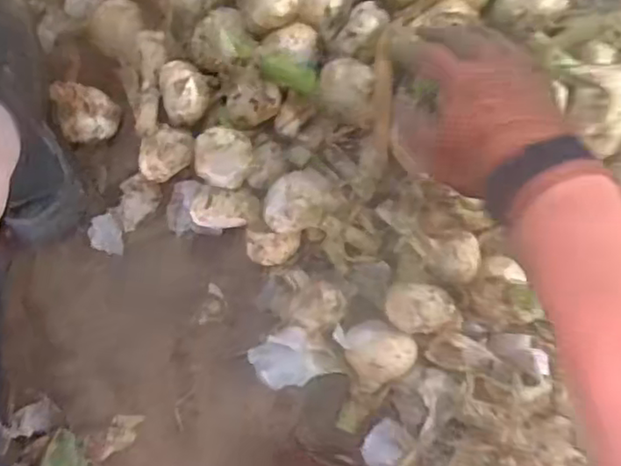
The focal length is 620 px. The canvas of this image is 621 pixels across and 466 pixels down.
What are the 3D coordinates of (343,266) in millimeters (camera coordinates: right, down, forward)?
(27, 28, 540)

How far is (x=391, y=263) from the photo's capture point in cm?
53.3

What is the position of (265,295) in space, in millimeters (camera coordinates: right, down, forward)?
(-41, 54, 553)

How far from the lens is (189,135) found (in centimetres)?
51.6

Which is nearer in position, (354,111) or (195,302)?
(354,111)

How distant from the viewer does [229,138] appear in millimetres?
481

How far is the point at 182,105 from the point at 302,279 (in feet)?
0.591

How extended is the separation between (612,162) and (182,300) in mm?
383

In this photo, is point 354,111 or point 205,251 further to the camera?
point 205,251

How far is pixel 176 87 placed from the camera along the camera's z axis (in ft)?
1.620

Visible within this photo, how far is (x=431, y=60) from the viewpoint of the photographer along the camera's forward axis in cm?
40.4

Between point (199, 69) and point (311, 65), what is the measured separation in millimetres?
97

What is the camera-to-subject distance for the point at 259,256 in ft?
1.712

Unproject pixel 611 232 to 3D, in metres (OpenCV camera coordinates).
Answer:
(0.146, -0.001, 0.316)

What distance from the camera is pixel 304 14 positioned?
0.516m

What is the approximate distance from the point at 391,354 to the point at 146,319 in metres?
0.222

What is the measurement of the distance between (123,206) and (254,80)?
0.170m

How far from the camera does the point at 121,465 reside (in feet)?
1.797

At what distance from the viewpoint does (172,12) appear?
518 millimetres

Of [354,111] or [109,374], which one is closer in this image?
[354,111]

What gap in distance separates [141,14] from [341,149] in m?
0.227
